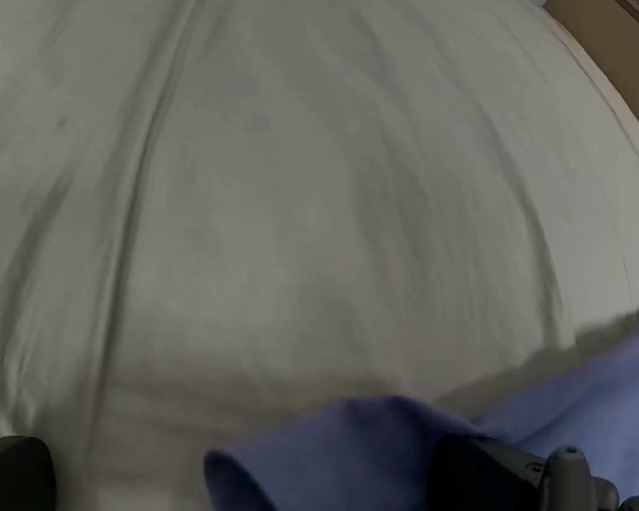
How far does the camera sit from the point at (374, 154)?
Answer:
About 0.105 m from the camera.
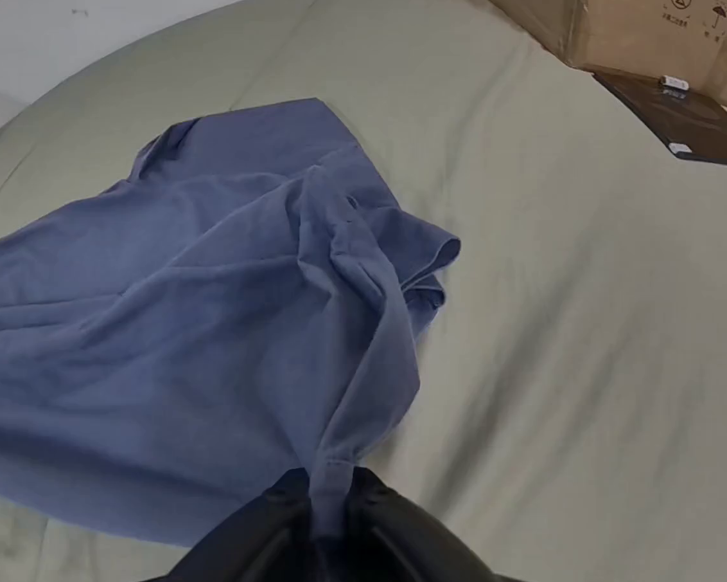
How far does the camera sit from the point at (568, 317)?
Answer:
About 0.189 m from the camera.
